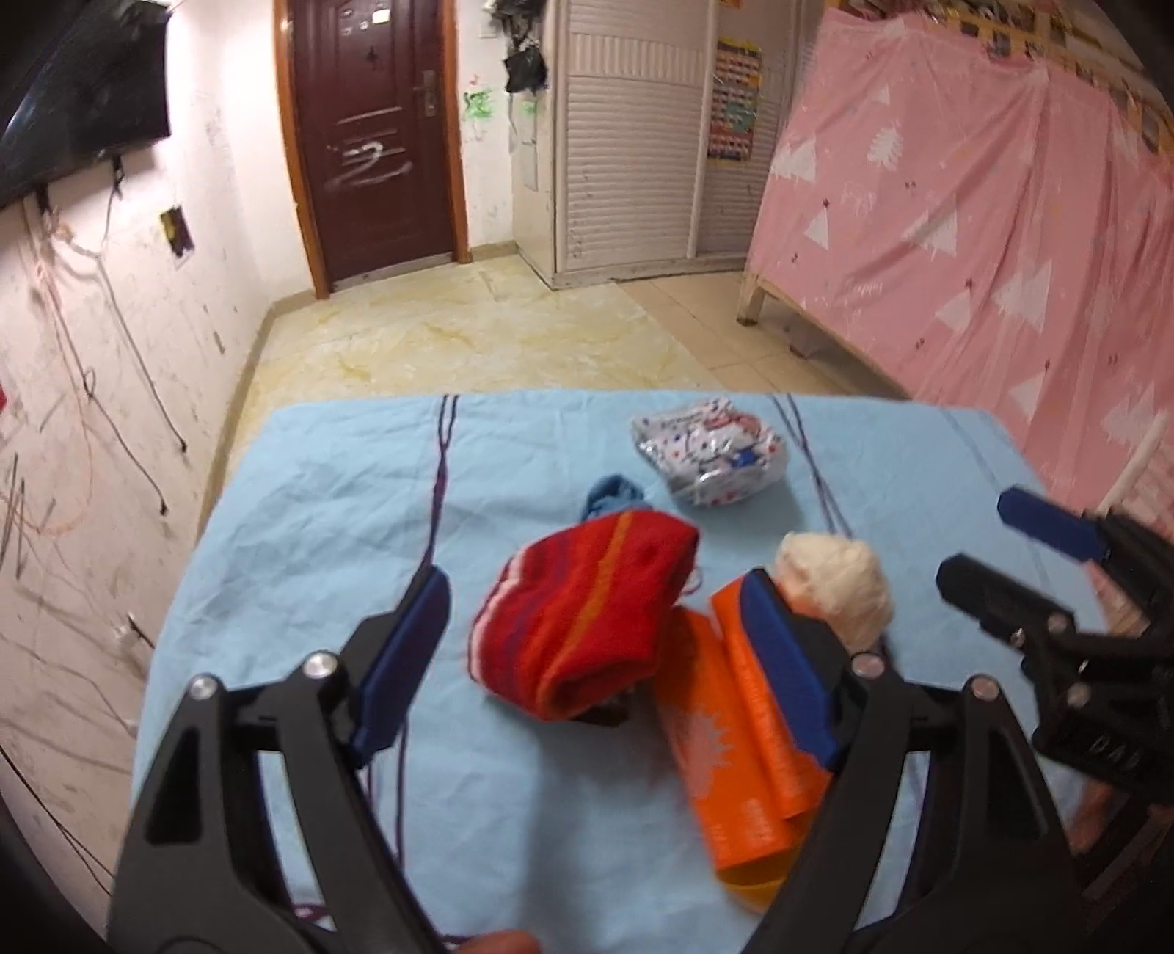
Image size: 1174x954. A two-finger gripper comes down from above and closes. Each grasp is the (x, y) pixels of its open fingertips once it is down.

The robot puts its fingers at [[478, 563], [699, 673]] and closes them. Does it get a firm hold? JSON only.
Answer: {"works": true}

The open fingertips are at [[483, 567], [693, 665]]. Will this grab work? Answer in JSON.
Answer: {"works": true}

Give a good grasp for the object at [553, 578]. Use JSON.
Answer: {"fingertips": [[481, 578], [686, 663]]}

